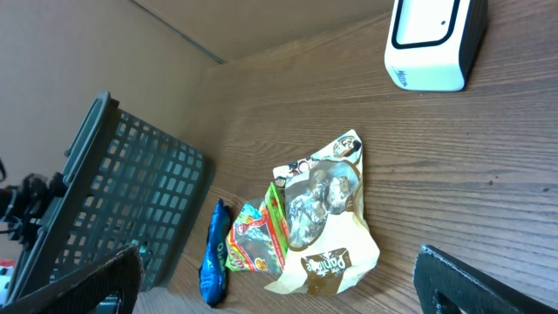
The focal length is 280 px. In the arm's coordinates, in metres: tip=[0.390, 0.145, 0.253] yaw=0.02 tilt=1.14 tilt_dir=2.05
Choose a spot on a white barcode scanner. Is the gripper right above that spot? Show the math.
White barcode scanner: at (438, 26)
Where the gripper would land: (471, 298)
Offset right in the image ≈ 0.061 m, ignoring height (the point only appears left of the landing spot because of the viewpoint)
Offset up in the image ≈ 0.263 m
Image right, in the arm's axes = (cos(yaw), sin(yaw)) = (cos(0.02), sin(0.02)) = (1.000, 0.020)
Image up, in the arm's axes = (-sin(yaw), cos(yaw)) = (-0.020, 1.000)
Move = offset right · image right + offset up · image up = 0.061 · (1.000, 0.020) + 0.263 · (-0.020, 1.000) = (0.056, 0.264) m
Target = tip + move = (0.390, 0.145) + (0.056, 0.264) = (0.446, 0.409) m
Length of the move = √(0.056² + 0.264²) = 0.270 m
Lined up (within 0.02 m)? 0.270 ≥ 0.02, so no
